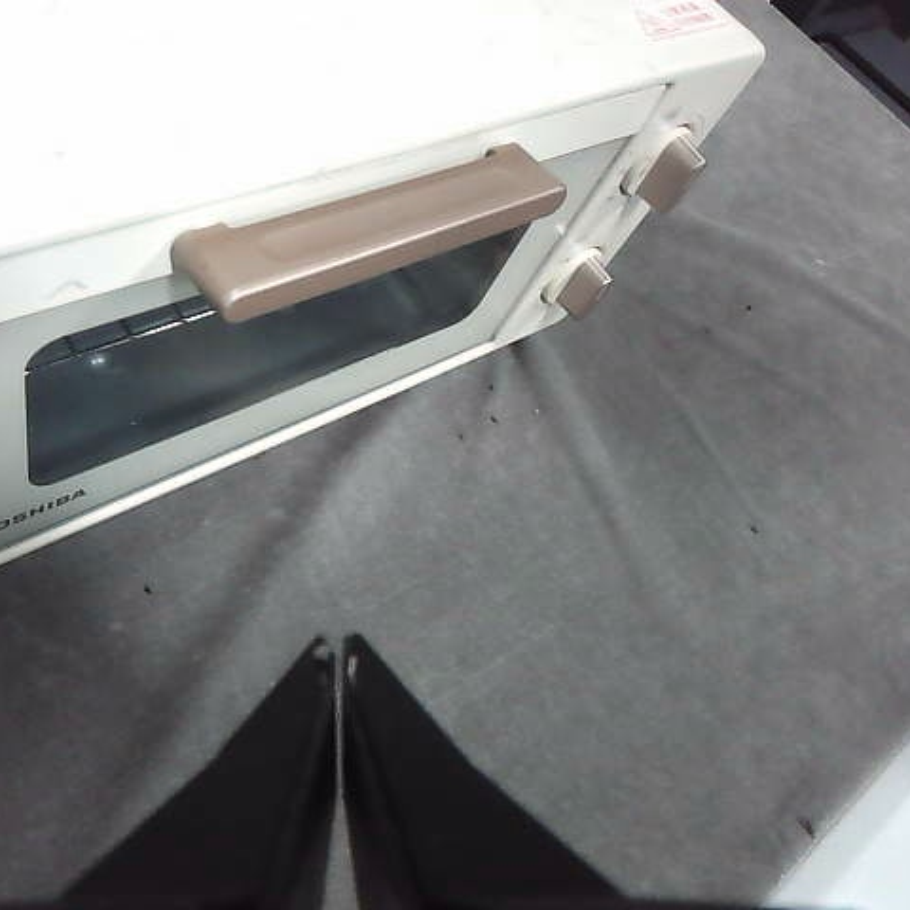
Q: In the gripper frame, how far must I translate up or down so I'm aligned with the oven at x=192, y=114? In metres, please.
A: up 0.077 m
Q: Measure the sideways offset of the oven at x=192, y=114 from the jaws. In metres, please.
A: left 0.041 m
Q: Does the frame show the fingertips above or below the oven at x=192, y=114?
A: below
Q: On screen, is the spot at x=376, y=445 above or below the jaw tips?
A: above
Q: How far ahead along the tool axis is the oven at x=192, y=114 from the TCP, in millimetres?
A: 141 mm
